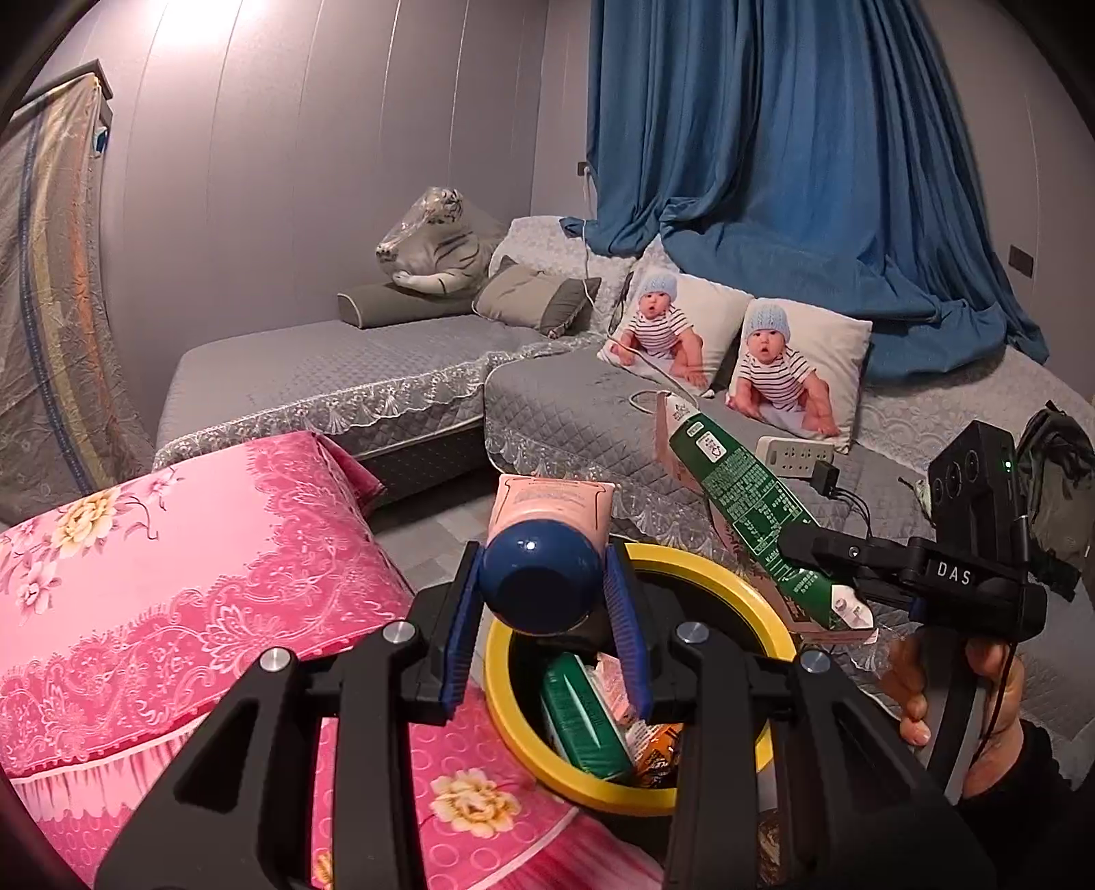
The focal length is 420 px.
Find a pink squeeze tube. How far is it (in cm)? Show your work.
Location: (558, 504)
Opposite edges: (494, 505), (610, 519)
Size in the image = sqrt((610 - 494)**2 + (519 - 505)**2) = 117 px
Real size ~ 3.6 cm
Distance from the camera = focal length * real size / size in the image = 420 * 3.6 / 117 = 12.9 cm
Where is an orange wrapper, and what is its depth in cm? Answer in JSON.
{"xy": [658, 747], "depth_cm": 33.7}
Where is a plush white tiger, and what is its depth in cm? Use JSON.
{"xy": [439, 240], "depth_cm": 170.8}
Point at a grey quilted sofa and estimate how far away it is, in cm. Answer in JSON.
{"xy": [343, 377], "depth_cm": 105.3}
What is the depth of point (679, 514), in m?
0.825
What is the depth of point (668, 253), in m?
1.405
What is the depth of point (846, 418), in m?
0.937
